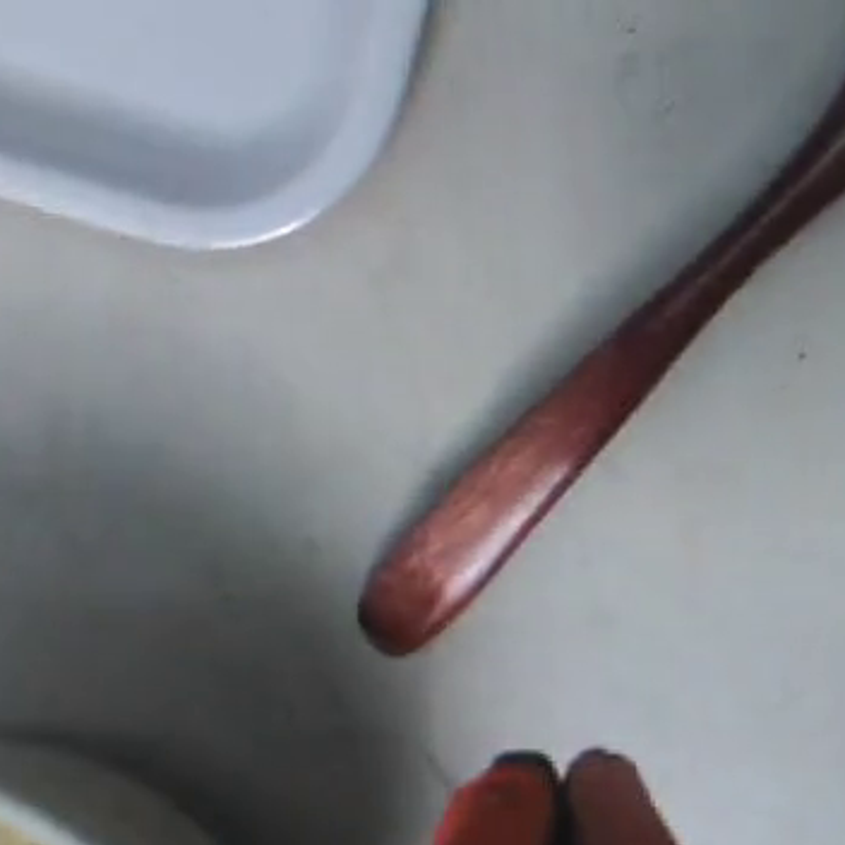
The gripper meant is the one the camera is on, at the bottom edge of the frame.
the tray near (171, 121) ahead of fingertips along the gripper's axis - 95 mm.
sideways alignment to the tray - 62 mm left.
